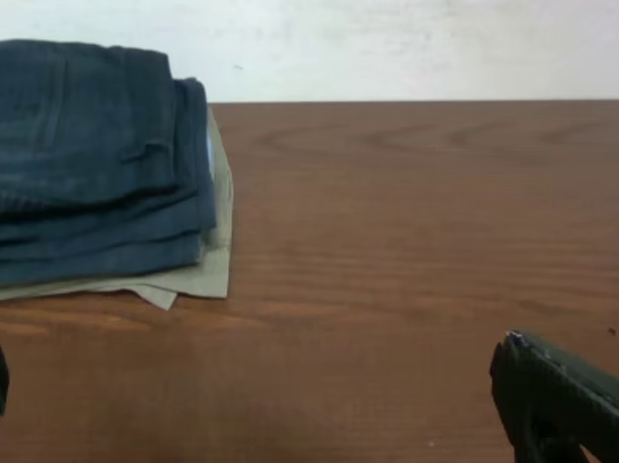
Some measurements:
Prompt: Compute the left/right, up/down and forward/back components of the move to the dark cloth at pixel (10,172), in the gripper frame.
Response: Left 15.4 cm, down 6.9 cm and forward 22.5 cm.

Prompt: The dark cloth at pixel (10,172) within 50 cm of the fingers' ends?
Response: Yes.

